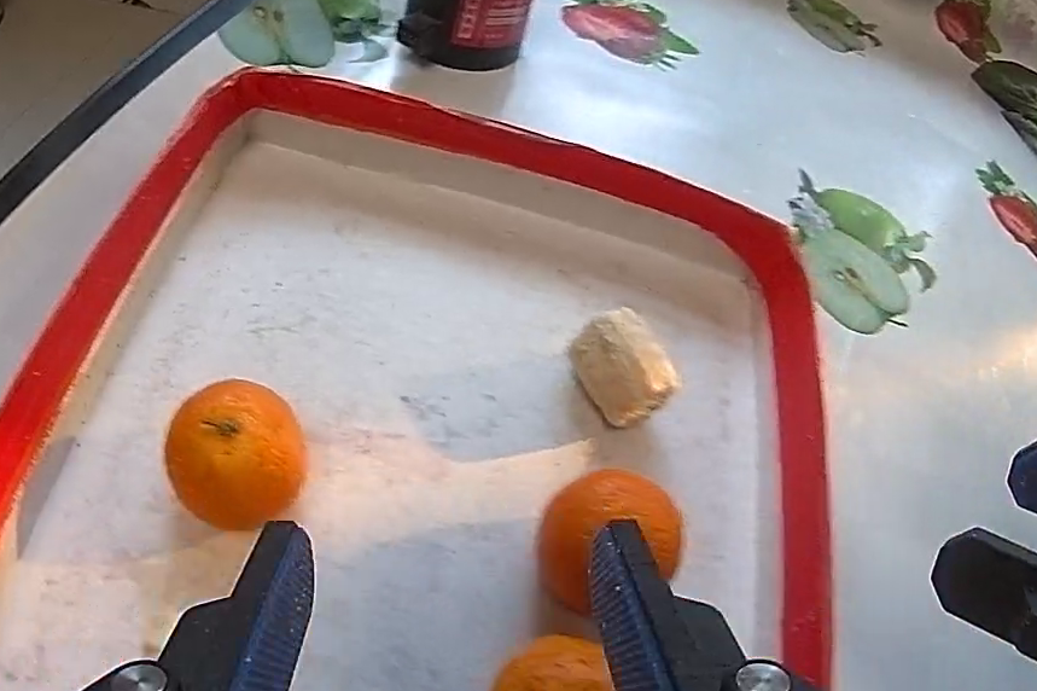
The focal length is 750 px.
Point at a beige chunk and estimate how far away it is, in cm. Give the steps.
Position in the image: (623, 369)
Edges: (590, 321), (652, 410)
Span in pixels = sqrt((652 - 590)^2 + (410 - 321)^2) = 108 px
Real span: about 3.0 cm
Distance from the camera = focal length * real span / span in pixels = 750 * 3.0 / 108 = 20.8 cm
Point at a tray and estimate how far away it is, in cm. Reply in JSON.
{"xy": [389, 260], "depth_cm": 23.4}
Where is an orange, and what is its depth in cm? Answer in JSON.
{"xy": [234, 446], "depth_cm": 16.0}
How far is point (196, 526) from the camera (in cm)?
17.5
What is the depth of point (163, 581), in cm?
16.5
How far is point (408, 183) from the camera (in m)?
0.256
